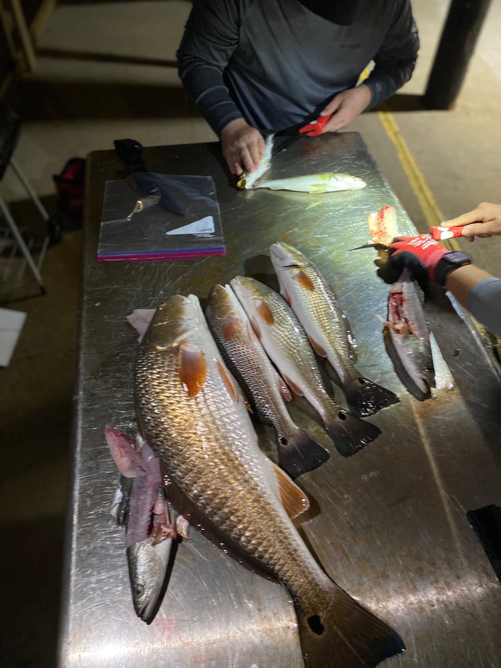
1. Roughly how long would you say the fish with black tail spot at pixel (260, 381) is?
15.9 inches
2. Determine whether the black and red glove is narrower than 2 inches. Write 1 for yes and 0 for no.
0
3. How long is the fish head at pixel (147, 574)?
5.5 inches
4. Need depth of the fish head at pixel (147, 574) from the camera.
37.8 inches
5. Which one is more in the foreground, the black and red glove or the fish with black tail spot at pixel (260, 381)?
The fish with black tail spot
